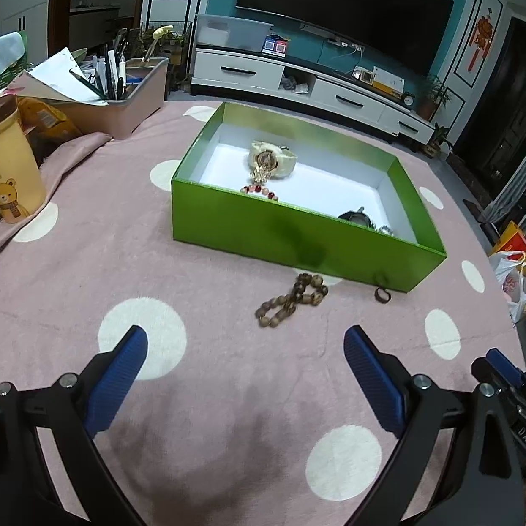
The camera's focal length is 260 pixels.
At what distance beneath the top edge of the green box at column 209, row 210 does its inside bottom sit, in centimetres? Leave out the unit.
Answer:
7.0
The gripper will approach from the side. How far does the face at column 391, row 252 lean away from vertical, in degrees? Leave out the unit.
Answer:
0
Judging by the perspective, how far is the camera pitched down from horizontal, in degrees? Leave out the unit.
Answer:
52
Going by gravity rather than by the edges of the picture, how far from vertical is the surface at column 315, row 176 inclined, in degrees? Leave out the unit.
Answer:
88
